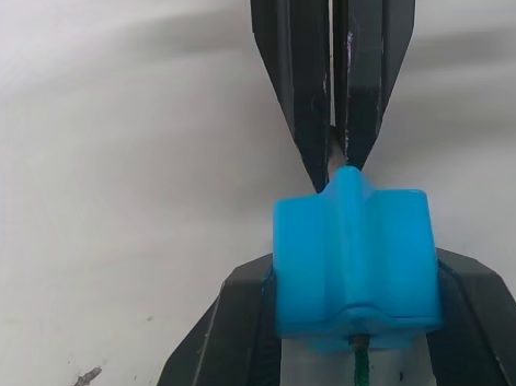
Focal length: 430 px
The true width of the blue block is 0.030 m.
